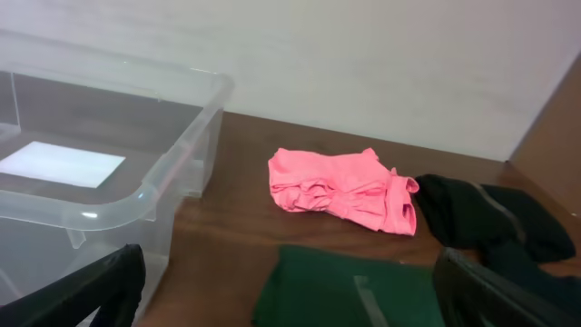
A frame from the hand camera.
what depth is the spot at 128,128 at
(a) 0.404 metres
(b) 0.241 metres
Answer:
a
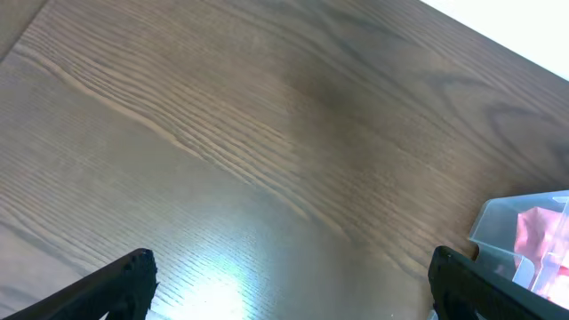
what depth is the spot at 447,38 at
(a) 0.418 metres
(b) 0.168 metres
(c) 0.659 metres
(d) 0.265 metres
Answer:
a
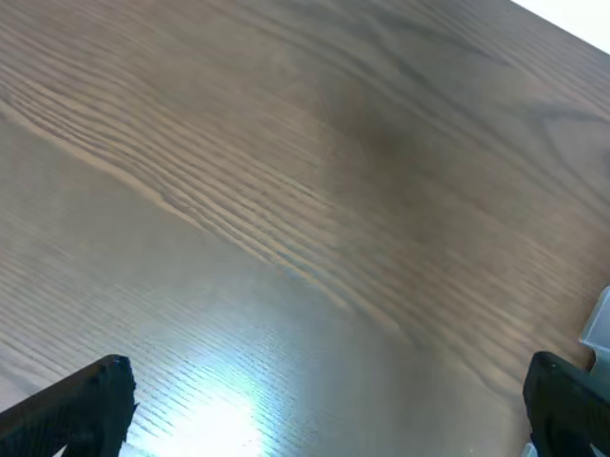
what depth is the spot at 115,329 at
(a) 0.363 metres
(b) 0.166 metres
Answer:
a
